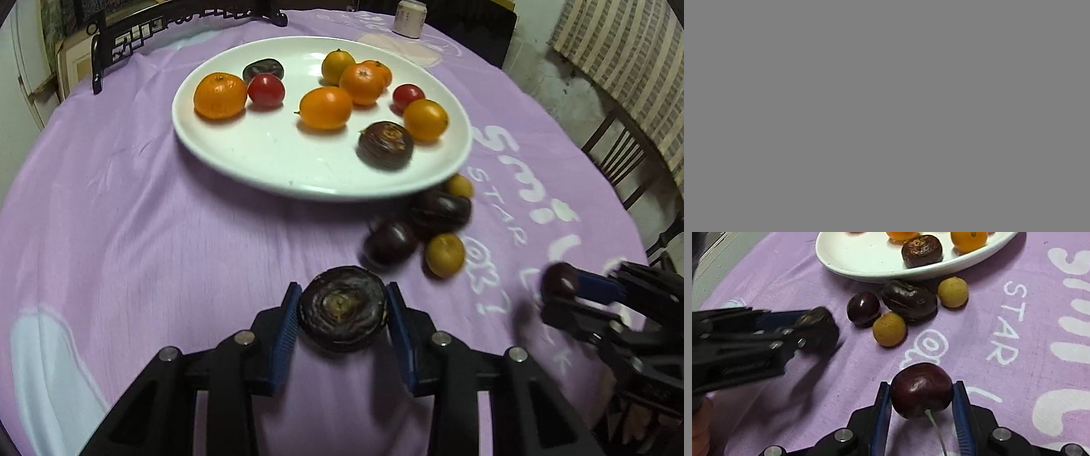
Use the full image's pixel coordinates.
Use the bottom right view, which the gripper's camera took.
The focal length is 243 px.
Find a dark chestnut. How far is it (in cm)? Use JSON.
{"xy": [909, 300], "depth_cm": 17.9}
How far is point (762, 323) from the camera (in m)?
0.175
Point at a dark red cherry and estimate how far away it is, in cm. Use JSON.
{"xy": [922, 390], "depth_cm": 10.7}
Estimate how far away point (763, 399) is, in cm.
17.5
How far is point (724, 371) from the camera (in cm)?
9.4
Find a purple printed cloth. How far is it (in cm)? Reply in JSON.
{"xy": [1084, 306], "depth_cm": 16.5}
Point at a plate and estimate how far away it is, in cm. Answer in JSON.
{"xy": [856, 255], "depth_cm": 26.9}
